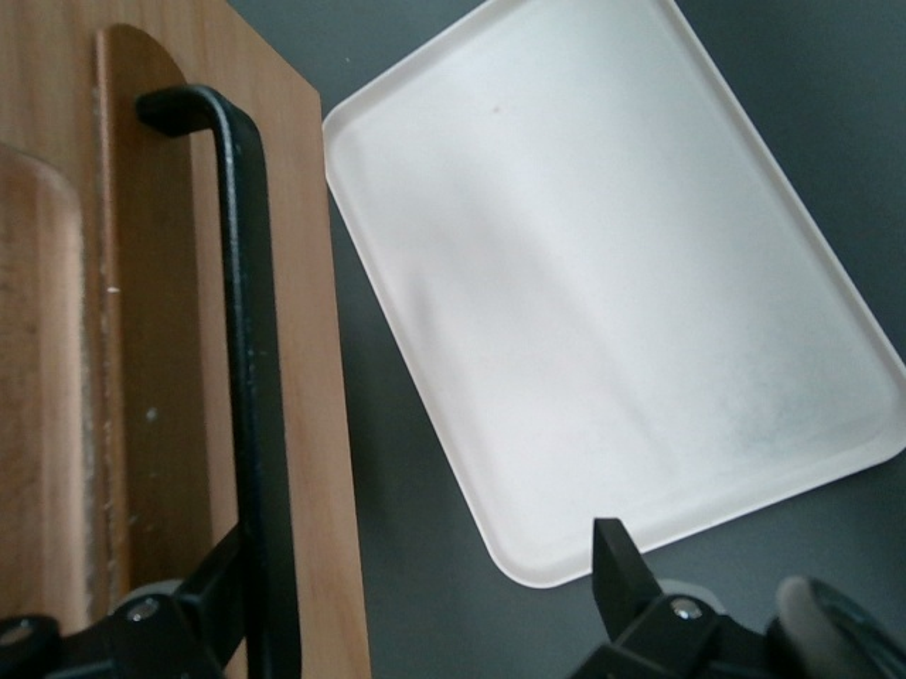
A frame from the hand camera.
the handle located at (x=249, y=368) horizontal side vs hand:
Left.
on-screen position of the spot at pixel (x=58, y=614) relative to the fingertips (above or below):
Below.
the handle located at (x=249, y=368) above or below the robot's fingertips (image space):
Above.
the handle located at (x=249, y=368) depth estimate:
13.2 centimeters.
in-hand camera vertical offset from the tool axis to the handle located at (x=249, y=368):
4.9 centimeters up.
